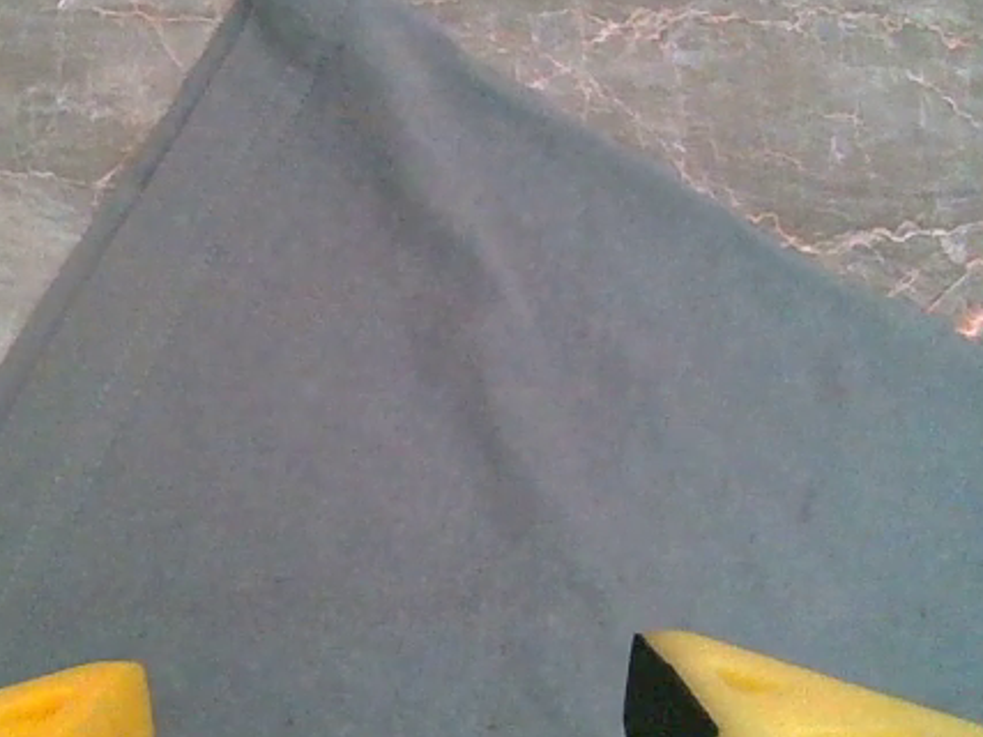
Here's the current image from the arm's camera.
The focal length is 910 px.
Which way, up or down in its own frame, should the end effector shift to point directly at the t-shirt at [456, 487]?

down

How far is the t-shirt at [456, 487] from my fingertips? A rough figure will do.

approx 0.13 m

